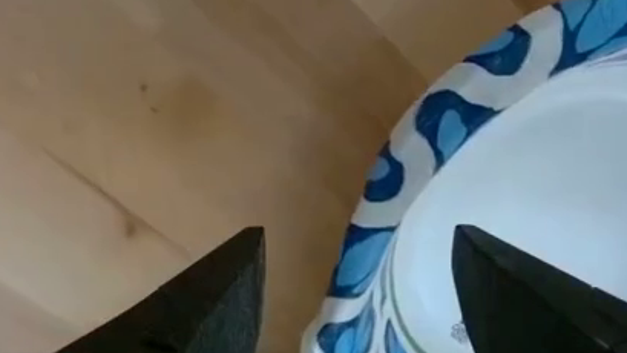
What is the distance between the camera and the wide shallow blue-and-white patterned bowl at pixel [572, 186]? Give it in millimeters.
166 mm
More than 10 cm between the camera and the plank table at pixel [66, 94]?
yes
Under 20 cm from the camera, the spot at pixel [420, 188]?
yes
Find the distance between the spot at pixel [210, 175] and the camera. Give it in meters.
0.157 m
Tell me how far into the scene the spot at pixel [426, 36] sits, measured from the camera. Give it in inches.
5.7 in
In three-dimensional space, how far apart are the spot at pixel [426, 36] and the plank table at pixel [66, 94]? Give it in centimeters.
10.5 cm
